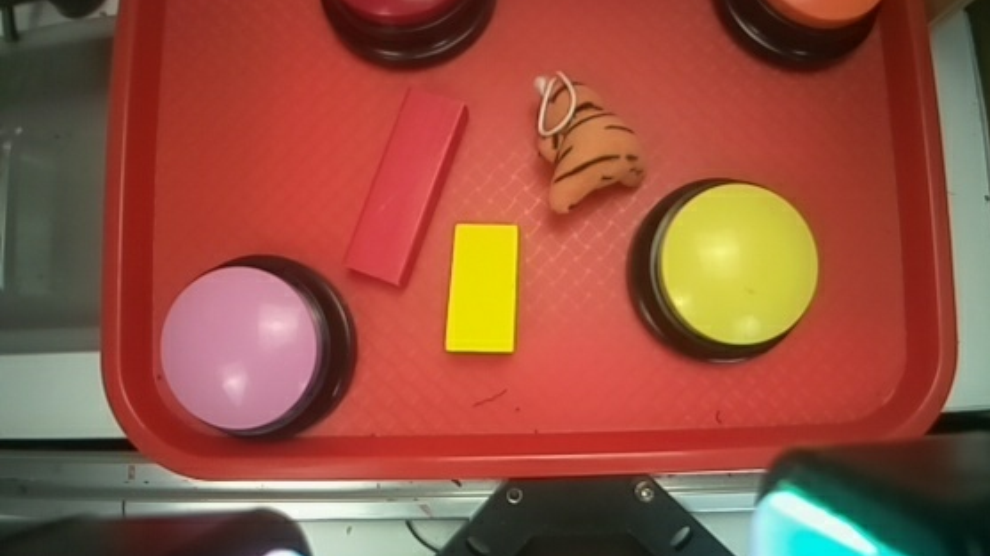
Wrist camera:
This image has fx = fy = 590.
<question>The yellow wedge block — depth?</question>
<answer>The depth at the yellow wedge block is 261 millimetres.</answer>
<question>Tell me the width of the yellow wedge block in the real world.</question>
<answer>To grasp the yellow wedge block, the gripper must open about 30 millimetres.</answer>
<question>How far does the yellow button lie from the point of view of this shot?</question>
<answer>Along the camera's viewing axis, the yellow button is 246 millimetres out.</answer>
